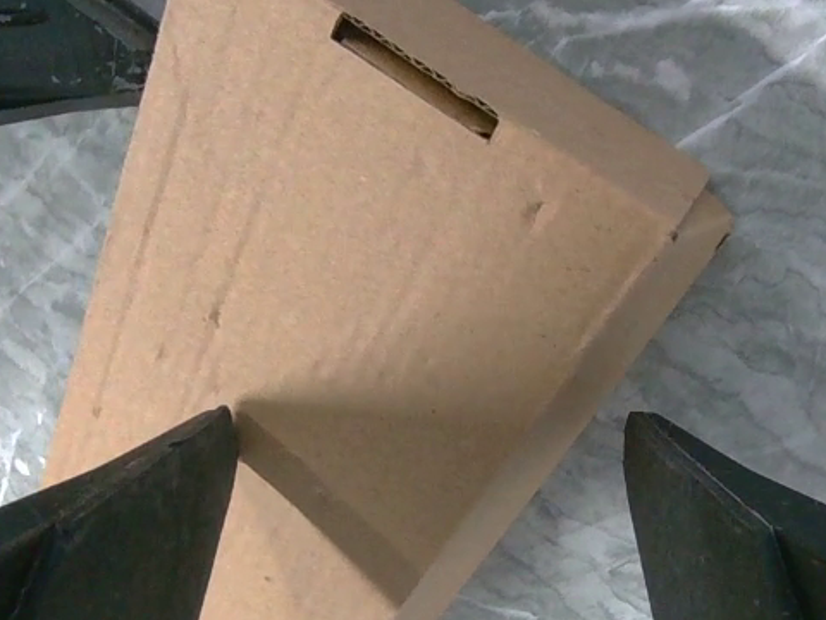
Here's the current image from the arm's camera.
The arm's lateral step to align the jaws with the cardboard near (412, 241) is 0.2 cm left.
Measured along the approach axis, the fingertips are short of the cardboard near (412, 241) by 0.7 cm.
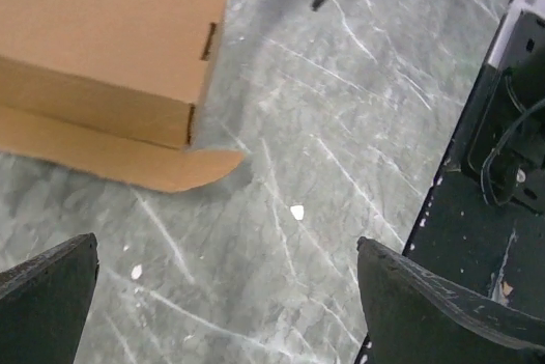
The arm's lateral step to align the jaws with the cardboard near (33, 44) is 10.8 cm left.
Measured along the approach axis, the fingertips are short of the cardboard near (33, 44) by 13.0 cm.
